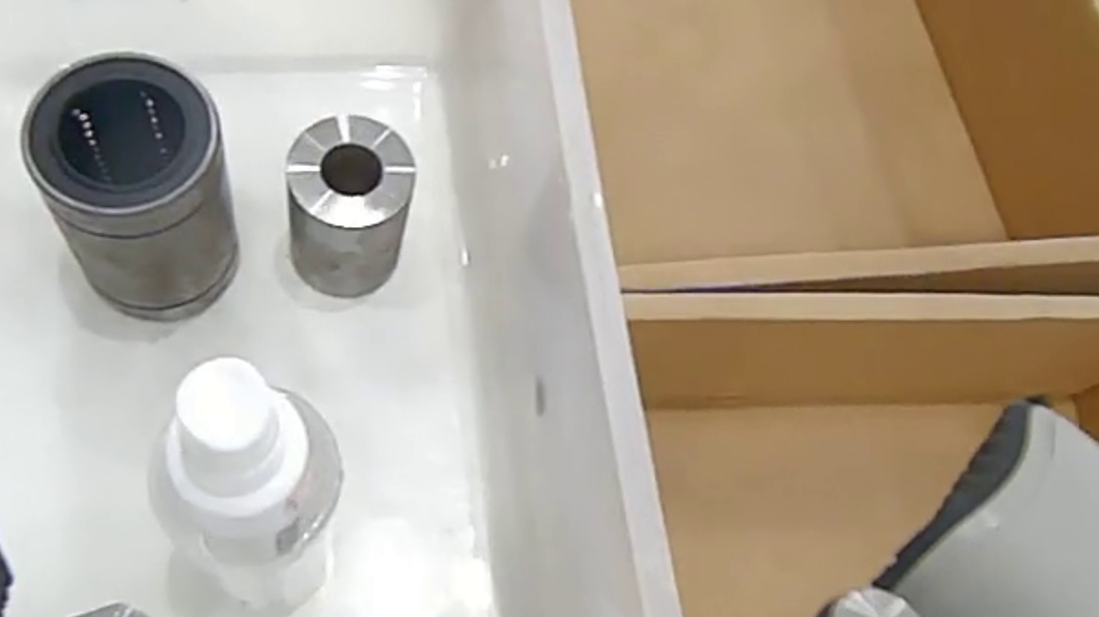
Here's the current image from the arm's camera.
open gripper how much for the dark cylindrical bearing at column 124, row 144? Answer in a sentence.
Answer:
To fit around the dark cylindrical bearing at column 124, row 144, the fingers should spread 4.5 cm.
Along its longest axis, how long is the dark cylindrical bearing at column 124, row 144? Answer in a sentence.
Answer:
Physically, the dark cylindrical bearing at column 124, row 144 is about 7.8 cm in length.
